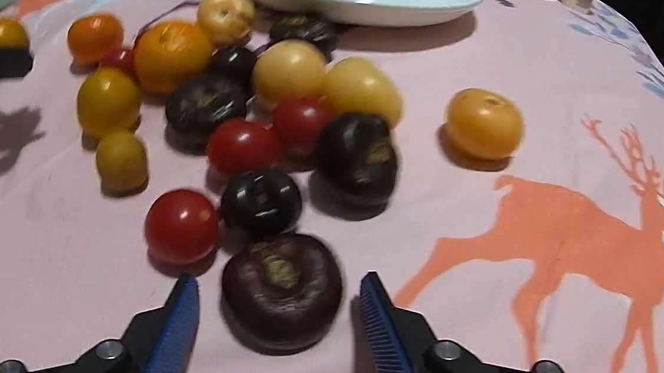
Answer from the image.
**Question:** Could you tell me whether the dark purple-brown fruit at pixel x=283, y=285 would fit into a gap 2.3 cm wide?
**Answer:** nope

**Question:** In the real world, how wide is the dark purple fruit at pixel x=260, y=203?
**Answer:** 3.0 cm

